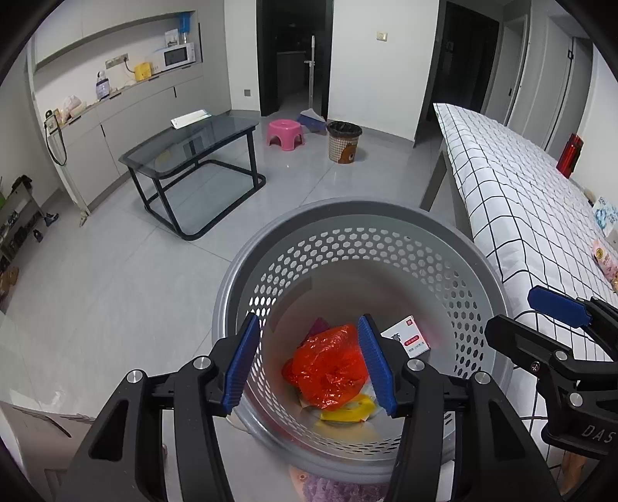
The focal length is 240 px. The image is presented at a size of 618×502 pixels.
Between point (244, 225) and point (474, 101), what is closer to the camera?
point (244, 225)

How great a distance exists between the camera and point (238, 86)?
7.182 ft

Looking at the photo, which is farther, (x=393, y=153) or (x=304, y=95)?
(x=304, y=95)

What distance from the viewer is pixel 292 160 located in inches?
67.12

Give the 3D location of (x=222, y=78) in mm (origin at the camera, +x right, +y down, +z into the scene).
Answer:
(-1016, -2094, 2046)

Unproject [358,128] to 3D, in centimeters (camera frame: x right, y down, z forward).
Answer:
(36.3, -96.4, 154.3)

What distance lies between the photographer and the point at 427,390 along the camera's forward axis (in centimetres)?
6.1

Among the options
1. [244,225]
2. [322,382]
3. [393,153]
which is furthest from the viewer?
[393,153]

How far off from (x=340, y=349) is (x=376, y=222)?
0.512ft

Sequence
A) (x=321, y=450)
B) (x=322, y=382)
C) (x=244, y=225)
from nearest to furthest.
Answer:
(x=321, y=450)
(x=322, y=382)
(x=244, y=225)

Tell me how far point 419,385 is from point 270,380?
0.20 m

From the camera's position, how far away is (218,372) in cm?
7.3

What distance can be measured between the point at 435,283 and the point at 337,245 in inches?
5.23

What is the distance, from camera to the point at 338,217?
259 millimetres

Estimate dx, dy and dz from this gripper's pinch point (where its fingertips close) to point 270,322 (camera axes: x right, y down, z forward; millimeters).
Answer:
(-45, 40, 137)

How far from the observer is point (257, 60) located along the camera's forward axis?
6.129ft

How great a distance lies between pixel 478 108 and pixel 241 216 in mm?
3473

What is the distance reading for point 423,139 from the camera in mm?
2177

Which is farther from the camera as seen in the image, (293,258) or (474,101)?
(474,101)

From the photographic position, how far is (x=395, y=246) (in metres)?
0.28

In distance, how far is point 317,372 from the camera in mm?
257

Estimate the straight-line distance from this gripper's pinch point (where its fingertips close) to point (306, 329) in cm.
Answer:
25.9

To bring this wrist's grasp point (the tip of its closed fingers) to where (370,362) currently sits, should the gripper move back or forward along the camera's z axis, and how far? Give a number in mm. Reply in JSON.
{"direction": "back", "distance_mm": 37}

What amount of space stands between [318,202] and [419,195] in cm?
151.4

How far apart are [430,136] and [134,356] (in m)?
3.31

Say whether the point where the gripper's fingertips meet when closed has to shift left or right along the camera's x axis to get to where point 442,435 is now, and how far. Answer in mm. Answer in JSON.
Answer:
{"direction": "right", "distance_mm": 36}

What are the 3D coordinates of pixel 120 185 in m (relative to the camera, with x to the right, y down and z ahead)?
(-1.713, -0.654, 1.563)
